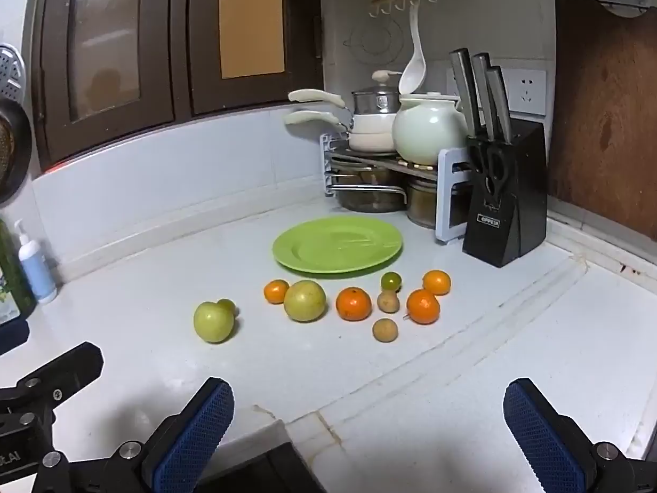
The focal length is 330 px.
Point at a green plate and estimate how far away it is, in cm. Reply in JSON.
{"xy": [336, 243], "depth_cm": 58.4}
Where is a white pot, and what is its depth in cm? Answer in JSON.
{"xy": [427, 125], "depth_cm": 50.0}
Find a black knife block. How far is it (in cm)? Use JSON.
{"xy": [502, 233], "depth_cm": 47.9}
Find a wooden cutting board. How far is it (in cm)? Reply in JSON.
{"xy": [614, 161], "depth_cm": 40.2}
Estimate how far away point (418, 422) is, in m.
0.271
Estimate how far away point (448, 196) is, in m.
0.520
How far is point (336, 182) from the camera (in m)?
0.731
